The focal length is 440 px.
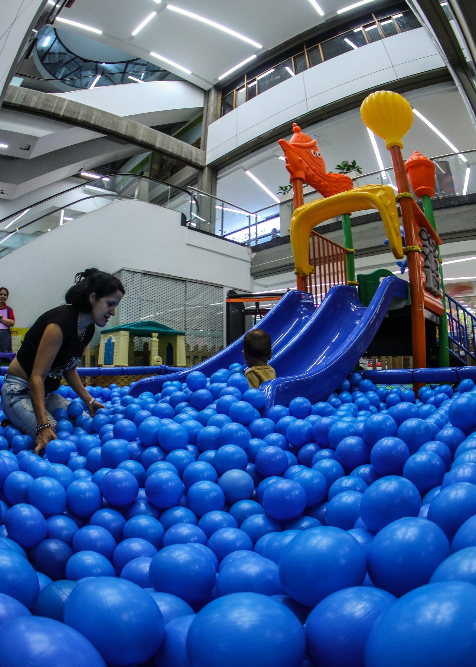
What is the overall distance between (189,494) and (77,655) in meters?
0.72

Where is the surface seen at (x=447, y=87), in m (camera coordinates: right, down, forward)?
(3.85, -4.52, 7.81)

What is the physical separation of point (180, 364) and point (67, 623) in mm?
5763

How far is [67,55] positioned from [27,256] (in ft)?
28.2

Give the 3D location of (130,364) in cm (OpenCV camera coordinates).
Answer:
(-140, 39, 580)

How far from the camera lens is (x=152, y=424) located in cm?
144

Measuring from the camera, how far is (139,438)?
1.46 m

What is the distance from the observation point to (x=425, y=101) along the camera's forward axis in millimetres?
8408

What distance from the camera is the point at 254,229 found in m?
9.21

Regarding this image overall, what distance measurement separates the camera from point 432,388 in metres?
2.67

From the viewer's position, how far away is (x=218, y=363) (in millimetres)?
2784

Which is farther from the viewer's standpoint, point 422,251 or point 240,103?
point 240,103

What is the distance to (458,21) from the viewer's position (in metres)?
2.53

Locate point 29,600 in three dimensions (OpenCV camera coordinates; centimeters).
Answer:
(-32, 41, 71)

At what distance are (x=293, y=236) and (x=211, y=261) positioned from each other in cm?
478

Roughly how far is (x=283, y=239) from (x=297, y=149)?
4.66 m

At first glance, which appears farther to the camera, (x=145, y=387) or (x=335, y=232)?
(x=335, y=232)

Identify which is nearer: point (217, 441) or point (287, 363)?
point (217, 441)

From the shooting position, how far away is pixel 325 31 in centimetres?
935

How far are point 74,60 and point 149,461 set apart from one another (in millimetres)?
13805

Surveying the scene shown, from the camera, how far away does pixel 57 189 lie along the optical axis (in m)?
11.5

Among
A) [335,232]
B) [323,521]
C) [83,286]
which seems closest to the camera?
[323,521]

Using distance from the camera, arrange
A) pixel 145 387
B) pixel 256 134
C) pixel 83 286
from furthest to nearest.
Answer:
1. pixel 256 134
2. pixel 145 387
3. pixel 83 286
